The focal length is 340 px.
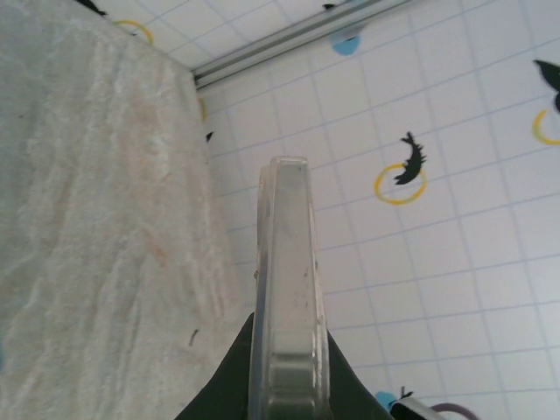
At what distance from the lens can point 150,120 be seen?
0.466m

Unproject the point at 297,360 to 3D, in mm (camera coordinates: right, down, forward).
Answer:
(3, 25, 57)

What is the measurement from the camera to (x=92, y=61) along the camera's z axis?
15.41 inches

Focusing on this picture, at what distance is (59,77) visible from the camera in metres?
0.346

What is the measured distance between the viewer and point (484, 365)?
0.530 meters

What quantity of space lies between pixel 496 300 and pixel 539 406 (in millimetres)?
165

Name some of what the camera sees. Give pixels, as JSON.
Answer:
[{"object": "clear phone case", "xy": [288, 288]}]

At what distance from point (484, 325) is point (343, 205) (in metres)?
0.287

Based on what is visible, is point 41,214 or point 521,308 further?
point 521,308

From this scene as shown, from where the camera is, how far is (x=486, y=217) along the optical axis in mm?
521

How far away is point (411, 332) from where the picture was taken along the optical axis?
1.849 ft

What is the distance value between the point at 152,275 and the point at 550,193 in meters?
0.560

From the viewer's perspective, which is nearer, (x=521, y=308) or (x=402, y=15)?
(x=521, y=308)

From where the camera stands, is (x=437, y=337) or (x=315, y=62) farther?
(x=315, y=62)

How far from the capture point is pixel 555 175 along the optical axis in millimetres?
489

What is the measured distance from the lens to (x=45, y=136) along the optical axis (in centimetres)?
31.7

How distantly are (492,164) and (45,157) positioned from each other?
1.885 feet

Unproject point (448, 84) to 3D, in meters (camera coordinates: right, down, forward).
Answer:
(0.264, -0.198, 0.530)
